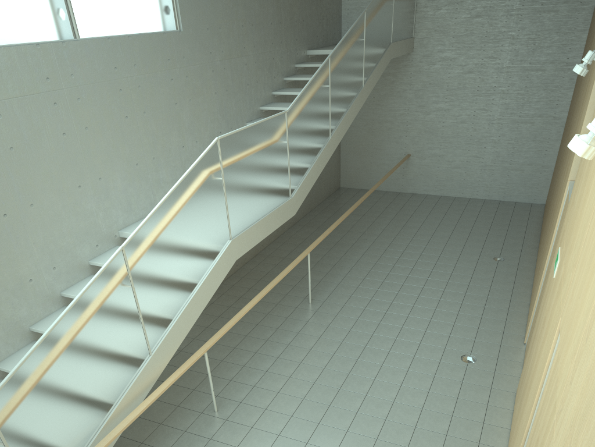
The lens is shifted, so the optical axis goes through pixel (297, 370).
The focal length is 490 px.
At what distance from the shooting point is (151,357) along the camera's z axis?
447cm

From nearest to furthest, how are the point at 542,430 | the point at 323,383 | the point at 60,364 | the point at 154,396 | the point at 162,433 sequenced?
the point at 542,430 → the point at 60,364 → the point at 154,396 → the point at 162,433 → the point at 323,383

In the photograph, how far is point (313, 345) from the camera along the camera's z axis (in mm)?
6565

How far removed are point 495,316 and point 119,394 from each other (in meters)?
5.20

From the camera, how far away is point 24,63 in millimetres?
4425

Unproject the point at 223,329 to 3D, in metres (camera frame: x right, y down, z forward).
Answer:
(-0.80, -0.46, 5.34)

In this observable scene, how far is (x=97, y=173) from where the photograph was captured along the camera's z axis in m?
5.41

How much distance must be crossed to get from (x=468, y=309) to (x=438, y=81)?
19.6 feet

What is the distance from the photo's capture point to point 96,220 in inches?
218

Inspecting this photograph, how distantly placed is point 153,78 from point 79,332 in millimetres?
3869

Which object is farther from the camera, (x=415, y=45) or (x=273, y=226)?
(x=415, y=45)

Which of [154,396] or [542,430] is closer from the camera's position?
[542,430]

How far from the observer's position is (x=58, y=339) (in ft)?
11.5

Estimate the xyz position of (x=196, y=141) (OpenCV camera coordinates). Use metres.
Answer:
(-1.40, -3.18, 6.83)

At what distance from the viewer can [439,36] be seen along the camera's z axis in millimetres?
9782

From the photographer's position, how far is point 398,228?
389 inches

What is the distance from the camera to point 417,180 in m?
11.5

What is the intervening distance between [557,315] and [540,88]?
28.7ft

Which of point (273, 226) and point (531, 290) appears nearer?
point (273, 226)

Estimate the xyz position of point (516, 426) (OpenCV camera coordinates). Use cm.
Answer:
(197, 50, 445)

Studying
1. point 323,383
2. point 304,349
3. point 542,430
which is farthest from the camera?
point 304,349

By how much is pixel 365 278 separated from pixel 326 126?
2.36 m

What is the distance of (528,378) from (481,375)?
154 cm
